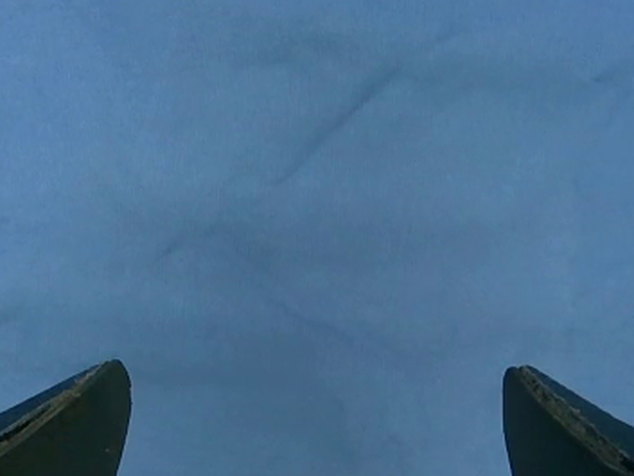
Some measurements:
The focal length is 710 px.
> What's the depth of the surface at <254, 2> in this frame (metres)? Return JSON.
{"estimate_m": 0.270}
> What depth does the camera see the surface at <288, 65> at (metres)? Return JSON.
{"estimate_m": 0.274}
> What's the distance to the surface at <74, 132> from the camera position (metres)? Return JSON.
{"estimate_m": 0.264}
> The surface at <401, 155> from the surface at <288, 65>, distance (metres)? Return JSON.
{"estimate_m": 0.056}
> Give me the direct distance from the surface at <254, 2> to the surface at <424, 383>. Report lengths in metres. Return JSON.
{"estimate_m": 0.166}
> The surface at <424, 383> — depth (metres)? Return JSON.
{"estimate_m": 0.296}
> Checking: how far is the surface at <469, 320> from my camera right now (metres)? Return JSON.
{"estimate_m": 0.296}
